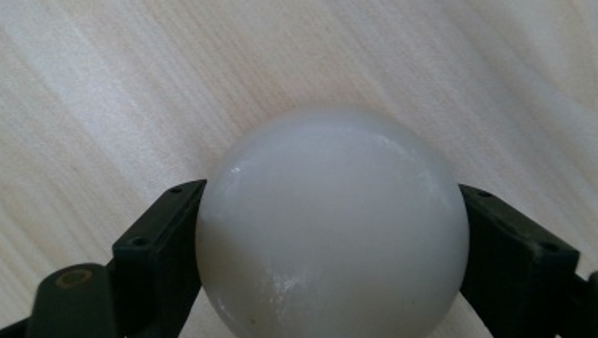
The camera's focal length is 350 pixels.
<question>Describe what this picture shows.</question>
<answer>A smooth, pale, rounded object sits between the two black fingers of a gripper, above a light surface with a wood-grain pattern.</answer>
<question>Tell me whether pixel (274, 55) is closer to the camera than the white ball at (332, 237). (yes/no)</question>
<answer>No.</answer>
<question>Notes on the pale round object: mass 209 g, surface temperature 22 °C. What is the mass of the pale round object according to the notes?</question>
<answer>The notes give its mass as 209 g.</answer>
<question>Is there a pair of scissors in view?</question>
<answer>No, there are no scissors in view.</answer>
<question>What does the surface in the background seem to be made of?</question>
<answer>Light-coloured wood or wood laminate.</answer>
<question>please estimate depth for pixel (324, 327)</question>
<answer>3.0 in.</answer>
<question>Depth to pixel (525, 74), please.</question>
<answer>4.2 in.</answer>
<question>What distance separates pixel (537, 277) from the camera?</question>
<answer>2.5 in.</answer>
